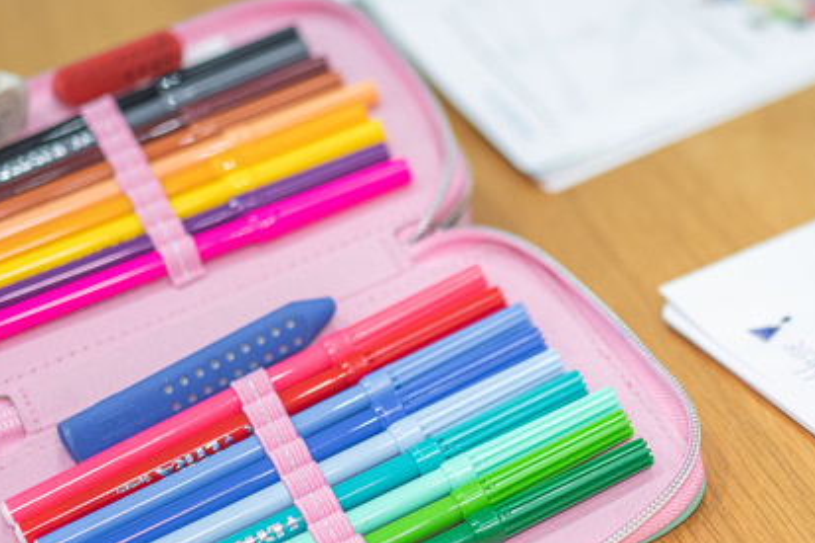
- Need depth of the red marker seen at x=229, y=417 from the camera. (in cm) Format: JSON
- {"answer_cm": 41.9}
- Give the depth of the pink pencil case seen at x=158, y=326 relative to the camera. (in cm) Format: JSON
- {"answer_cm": 46.5}
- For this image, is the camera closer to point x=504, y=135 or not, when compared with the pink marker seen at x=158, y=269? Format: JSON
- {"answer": false}
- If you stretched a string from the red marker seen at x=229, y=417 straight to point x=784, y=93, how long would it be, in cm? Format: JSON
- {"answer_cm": 22.2}
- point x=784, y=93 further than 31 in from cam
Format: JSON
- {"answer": false}
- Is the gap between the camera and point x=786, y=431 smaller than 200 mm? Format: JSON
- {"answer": false}
